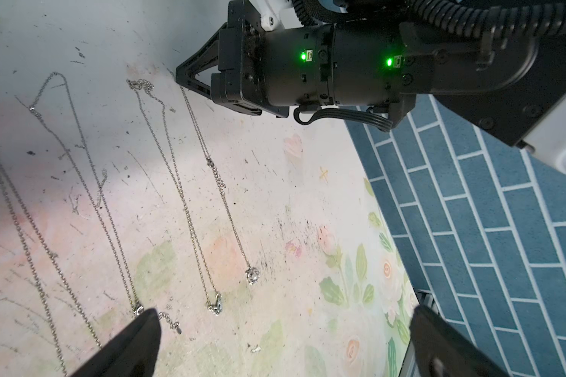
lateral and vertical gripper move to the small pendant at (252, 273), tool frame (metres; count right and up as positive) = [-0.03, -0.12]
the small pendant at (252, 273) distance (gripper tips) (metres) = 0.18
